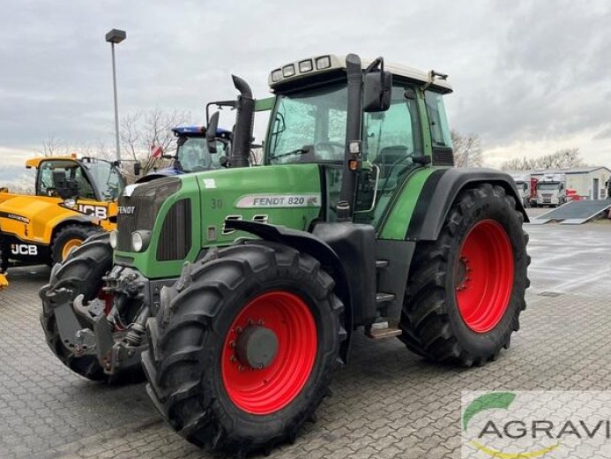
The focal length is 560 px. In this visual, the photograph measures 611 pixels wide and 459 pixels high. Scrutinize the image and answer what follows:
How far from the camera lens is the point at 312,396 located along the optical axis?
3456 millimetres

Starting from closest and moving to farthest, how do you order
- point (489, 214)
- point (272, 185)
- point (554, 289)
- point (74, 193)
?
point (272, 185), point (489, 214), point (554, 289), point (74, 193)

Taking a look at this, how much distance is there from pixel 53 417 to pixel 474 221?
140 inches

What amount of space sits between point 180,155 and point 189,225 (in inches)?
302

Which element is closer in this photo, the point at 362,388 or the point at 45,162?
the point at 362,388

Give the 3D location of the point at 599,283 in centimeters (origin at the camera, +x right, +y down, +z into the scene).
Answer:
(485, 90, 925)

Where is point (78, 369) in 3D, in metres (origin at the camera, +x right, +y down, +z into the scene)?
(-1.76, 1.08, 4.35)

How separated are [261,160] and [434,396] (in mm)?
2404

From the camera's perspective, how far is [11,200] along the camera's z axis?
1024 cm

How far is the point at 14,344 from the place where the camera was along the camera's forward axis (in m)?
5.89

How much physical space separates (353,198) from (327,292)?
962 mm

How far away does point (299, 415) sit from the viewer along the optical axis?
340 cm

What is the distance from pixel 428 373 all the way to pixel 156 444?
228 centimetres

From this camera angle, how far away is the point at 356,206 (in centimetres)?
450

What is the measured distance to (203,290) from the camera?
302 cm

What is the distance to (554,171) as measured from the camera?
149 ft

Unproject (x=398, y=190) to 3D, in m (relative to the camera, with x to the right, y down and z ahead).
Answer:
(0.76, -0.32, 4.65)

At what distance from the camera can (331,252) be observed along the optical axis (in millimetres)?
3623

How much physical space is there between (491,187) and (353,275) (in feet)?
5.87

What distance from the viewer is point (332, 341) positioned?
3511mm

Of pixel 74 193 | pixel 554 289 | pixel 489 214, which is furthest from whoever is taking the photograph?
pixel 74 193

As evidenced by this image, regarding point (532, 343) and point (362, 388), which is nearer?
point (362, 388)

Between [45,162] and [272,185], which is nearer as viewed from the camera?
[272,185]
